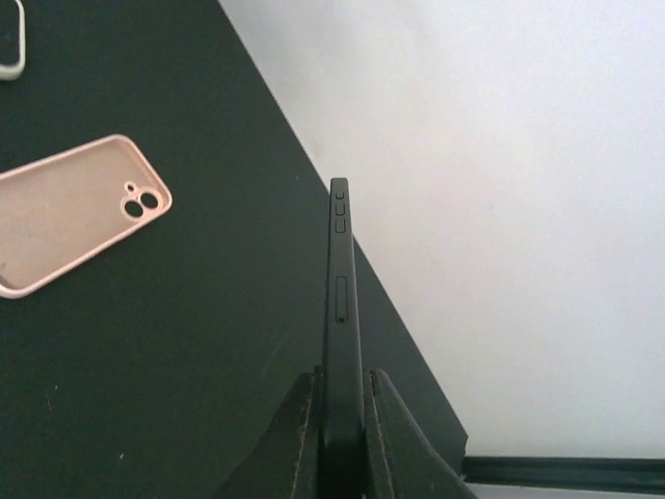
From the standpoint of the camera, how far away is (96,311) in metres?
0.298

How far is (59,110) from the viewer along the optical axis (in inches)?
12.67

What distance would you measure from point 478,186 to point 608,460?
1.334ft

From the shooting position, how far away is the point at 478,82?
1.377 feet

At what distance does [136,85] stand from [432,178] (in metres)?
0.332

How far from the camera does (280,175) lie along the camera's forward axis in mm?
498

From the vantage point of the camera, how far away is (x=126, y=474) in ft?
0.919

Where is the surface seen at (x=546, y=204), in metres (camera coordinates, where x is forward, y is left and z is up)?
(0.438, -0.236, 0.050)

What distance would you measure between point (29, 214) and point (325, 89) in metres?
0.349

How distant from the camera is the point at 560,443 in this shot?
56.1 centimetres

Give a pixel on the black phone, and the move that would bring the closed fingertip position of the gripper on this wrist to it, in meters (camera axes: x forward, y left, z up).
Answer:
(340, 270), offset (0.014, 0.000, 0.028)

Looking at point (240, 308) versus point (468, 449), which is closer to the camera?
point (240, 308)

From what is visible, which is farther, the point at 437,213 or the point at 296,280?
the point at 437,213

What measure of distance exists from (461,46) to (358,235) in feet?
0.864

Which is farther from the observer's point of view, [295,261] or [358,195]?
[358,195]

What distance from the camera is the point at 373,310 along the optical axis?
55.6 centimetres

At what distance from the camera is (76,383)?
0.275 metres

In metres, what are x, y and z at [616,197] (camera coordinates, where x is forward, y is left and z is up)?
(0.403, -0.289, 0.054)
